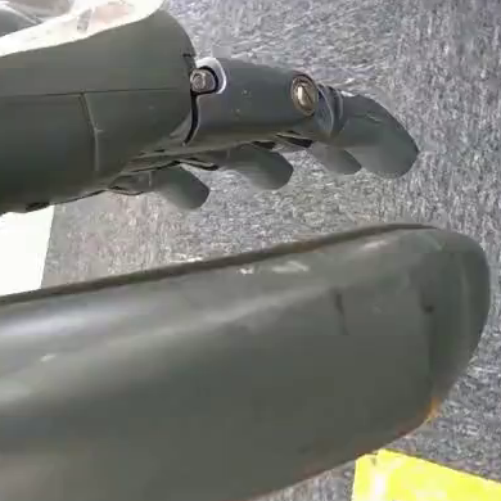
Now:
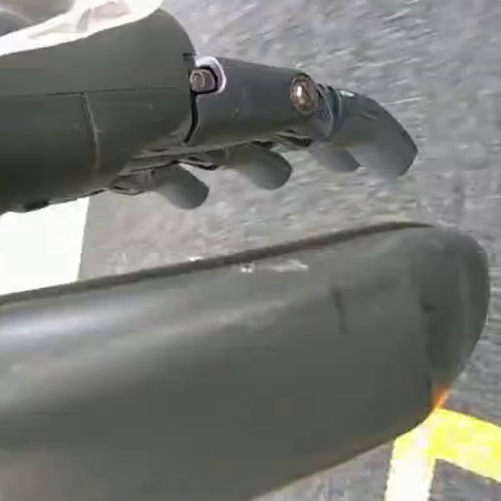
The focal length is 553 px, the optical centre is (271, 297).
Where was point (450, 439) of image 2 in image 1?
[406, 484]
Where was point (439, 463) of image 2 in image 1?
out of view
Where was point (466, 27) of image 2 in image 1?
[409, 95]
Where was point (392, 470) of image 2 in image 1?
out of view
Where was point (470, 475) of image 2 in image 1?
out of view
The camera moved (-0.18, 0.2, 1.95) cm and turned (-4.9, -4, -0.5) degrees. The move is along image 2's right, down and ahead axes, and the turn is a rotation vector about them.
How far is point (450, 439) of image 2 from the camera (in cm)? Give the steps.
Same point in image 1: (406, 484)
Lens distortion: small
Corrected for the turn = (406, 484) rotated by (4.9, 4, 0.5) degrees = (442, 437)
Shift in x = 442 - 450 = -8 px, too small to triangulate
Depth by eye ≈ 56.5 cm
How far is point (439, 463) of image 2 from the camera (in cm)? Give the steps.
Same point in image 1: out of view, so can't triangulate
Depth by eye ≈ 57.1 cm
